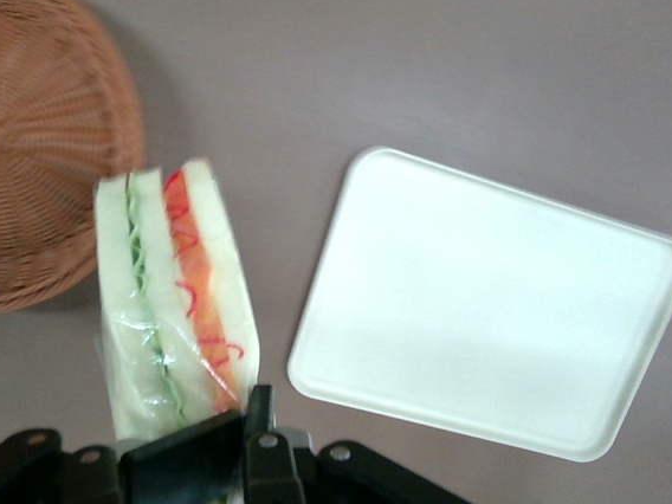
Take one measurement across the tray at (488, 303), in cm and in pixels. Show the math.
Actual size ≈ 26.7 cm
Edges: (453, 431), (527, 193)
Apparent size = √((527 - 453)² + (431 - 193)²) = 249 px
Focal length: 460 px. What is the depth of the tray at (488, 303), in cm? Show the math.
Distance from the camera = focal length · actual size / apparent size = 460 · 26.7 / 249 = 49.3 cm
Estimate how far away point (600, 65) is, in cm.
44.3
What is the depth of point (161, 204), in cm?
16.2
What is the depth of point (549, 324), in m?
0.483
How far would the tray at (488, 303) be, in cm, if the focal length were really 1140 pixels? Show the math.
Distance from the camera = focal length · actual size / apparent size = 1140 · 26.7 / 249 = 122.2 cm
